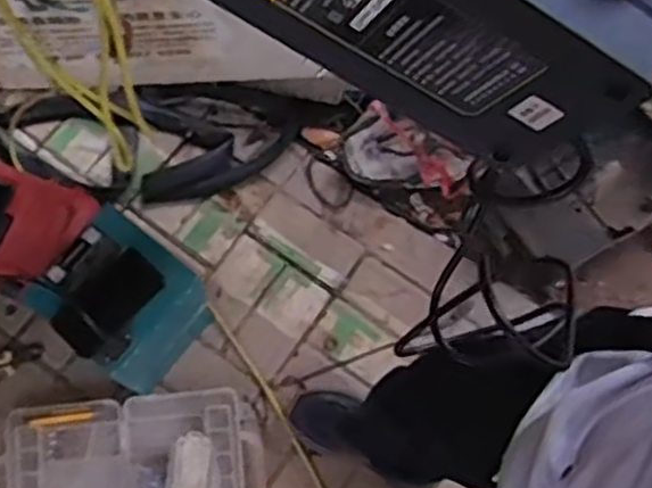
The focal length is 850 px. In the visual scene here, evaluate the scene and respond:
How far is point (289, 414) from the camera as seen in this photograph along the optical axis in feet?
4.504

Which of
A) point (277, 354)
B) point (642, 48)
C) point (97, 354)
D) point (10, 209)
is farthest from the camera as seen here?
point (277, 354)

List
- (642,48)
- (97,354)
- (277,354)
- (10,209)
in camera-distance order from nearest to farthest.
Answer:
(642,48) < (97,354) < (10,209) < (277,354)

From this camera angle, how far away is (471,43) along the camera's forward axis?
0.322 m

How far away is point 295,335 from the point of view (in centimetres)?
146.0

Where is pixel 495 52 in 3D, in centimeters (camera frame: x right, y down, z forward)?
(6.4, -7.2, 32.4)

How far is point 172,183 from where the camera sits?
1508 mm

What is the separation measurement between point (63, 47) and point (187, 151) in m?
0.461

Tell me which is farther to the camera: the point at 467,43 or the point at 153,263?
the point at 153,263

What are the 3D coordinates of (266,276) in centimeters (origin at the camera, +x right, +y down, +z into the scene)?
(-10.3, 5.7, 147.0)

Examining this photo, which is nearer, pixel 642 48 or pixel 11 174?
pixel 642 48

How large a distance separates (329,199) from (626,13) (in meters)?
1.216

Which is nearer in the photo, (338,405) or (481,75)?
(481,75)

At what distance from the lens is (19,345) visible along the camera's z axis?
1399 millimetres

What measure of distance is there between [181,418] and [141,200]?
0.387 metres

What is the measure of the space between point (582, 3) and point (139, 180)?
4.111ft

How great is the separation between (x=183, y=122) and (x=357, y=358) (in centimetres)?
51.9

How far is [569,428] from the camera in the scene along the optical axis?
0.581 m

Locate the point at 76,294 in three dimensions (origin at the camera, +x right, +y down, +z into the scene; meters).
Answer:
(-0.335, 0.067, 1.128)

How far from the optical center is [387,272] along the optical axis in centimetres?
151.0

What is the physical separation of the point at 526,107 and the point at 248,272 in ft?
3.784

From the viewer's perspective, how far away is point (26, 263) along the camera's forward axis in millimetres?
1294

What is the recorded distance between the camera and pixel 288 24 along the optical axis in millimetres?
340
